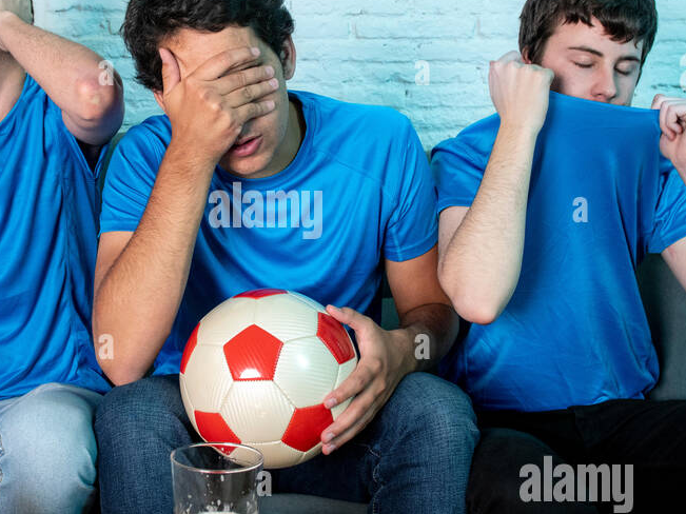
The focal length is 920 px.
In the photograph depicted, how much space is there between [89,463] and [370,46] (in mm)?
1538

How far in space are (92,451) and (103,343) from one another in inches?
7.5

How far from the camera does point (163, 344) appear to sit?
69.8 inches

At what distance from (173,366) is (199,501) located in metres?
0.76

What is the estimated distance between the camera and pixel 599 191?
1897mm

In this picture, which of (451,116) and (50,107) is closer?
(50,107)

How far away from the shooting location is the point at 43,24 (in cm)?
259

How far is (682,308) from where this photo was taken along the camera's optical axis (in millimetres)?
2020

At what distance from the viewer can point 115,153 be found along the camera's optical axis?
1.84 meters

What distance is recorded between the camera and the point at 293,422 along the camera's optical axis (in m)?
1.36

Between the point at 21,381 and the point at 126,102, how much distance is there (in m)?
1.07

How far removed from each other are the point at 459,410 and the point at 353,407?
21 centimetres

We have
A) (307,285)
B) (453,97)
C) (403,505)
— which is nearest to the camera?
(403,505)

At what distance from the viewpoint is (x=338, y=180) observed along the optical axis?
180cm

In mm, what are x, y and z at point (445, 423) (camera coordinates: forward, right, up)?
(1525, 165, -274)

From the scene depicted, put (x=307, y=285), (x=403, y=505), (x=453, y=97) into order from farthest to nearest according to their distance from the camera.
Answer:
(x=453, y=97) → (x=307, y=285) → (x=403, y=505)

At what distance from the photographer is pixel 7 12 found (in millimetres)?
1916

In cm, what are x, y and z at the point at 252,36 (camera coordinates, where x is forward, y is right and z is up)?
(164, -16, 40)

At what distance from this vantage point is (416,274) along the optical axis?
187cm

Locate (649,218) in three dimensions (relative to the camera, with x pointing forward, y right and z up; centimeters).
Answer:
(196, 63, 8)

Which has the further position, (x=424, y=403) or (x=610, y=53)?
(x=610, y=53)

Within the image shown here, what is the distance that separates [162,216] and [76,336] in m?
0.46

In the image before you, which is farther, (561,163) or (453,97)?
(453,97)
